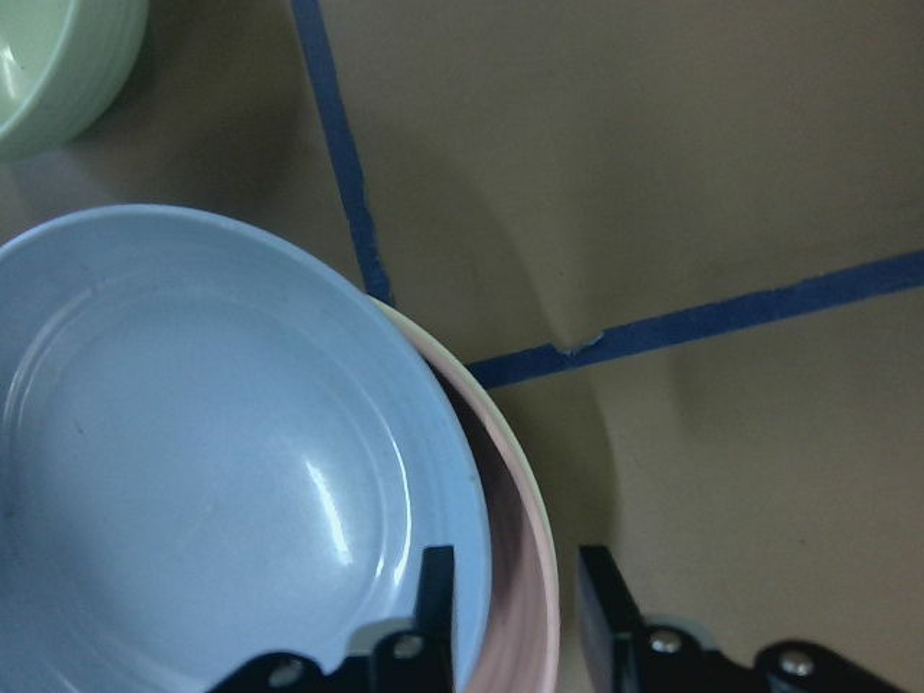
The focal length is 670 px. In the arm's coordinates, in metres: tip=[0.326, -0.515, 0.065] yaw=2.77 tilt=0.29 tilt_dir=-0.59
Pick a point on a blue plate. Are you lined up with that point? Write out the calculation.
Blue plate: at (236, 461)
Where the gripper would land: (541, 545)
Error right in the picture ≈ -0.106 m
Error up in the picture ≈ 0.019 m
Picture right, in the arm's axes = (cos(yaw), sin(yaw)) = (cos(2.77), sin(2.77)) = (-0.932, 0.363)
Picture up, in the arm's axes = (-sin(yaw), cos(yaw)) = (-0.363, -0.932)
Move = error right * picture right + error up * picture up = -0.106 * (-0.932, 0.363) + 0.019 * (-0.363, -0.932) = (0.092, -0.056) m
Goal = tip + move = (0.326, -0.515) + (0.092, -0.056) = (0.418, -0.571) m
Distance to move = sqrt(0.092^2 + (-0.056)^2) = 0.108 m
Lined up (within 0.02 m)? 0.108 >= 0.02, so no
